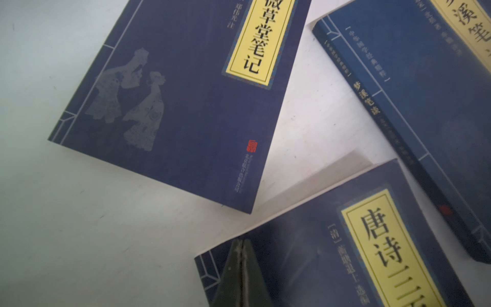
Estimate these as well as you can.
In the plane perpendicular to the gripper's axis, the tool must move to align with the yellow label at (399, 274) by 8.3 centimetres to the right and 0.8 centimetres down.
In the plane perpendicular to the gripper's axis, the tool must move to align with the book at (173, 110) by 4.5 centimetres to the left and 6.1 centimetres up.
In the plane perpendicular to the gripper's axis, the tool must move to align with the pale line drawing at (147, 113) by 6.0 centimetres to the left and 5.9 centimetres up.
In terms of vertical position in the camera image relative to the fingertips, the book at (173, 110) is further up.
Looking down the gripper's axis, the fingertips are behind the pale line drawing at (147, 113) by 4.4 centimetres.
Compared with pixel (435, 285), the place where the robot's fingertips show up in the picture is higher.
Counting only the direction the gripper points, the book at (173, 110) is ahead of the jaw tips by 4.6 centimetres.
